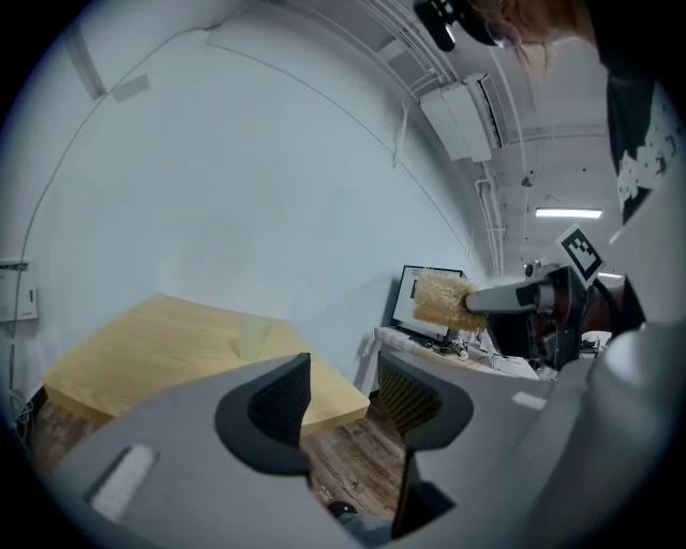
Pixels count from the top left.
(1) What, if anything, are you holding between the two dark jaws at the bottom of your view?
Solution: Nothing
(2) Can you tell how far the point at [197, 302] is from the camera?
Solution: 0.548m
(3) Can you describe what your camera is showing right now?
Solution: A fisheye view past open gripper jaws shows a light wooden table against a pale wall, with a monitor on a desk, a fuzzy tan brush-like object on another device, and part of a person at the upper right.
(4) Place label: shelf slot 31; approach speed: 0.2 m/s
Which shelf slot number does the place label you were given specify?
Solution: Slot 31
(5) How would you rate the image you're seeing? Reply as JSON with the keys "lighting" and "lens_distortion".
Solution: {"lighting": "indoor, adequate", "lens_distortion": "strong fisheye"}
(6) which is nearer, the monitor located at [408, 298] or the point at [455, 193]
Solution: the monitor located at [408, 298]
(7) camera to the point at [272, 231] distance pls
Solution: 0.713m
